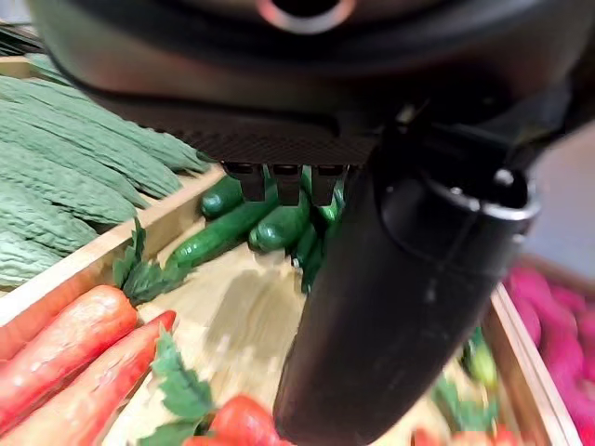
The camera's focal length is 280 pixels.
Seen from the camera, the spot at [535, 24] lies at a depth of thirty-eight millimetres.
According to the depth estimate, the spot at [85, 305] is one hundred eighty-two millimetres from the camera.
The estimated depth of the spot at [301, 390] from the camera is eighty-six millimetres.
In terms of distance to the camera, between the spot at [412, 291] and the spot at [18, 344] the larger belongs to the spot at [18, 344].
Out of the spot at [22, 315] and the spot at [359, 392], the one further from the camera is the spot at [22, 315].
